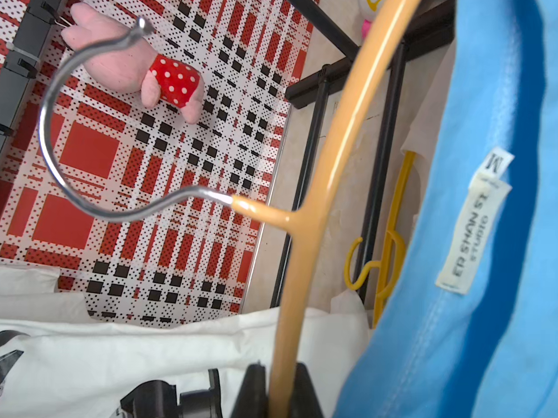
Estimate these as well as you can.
How far does the camera sit from the surface at (x=351, y=329)? In centimetres, please. Tell me briefly.
=> Around 33.6cm.
If I'm looking through this camera, how far away is the surface at (x=170, y=326)? In centimetres, please. Tell me briefly.
=> Depth: 58.7cm.
Judge whether the surface at (x=255, y=319) lies more than 60cm away from the camera. Reply YES or NO.
=> NO
I want to know how far the surface at (x=219, y=287) is from the camera. In centimetres, please. Tell me briefly.
=> It's 65.4cm away.
Check whether the surface at (x=103, y=93) lies at a greater depth than the surface at (x=234, y=244). Reply YES or NO.
=> NO
Judging from the image, how far is the surface at (x=234, y=244) from the surface at (x=486, y=188)? In centimetres, please. Tell me briefly.
=> The distance is about 60.6cm.
How far is it from the surface at (x=170, y=326) over to the surface at (x=219, y=287)? In centimetres, please. Tell me briefly.
=> My estimate is 12.2cm.
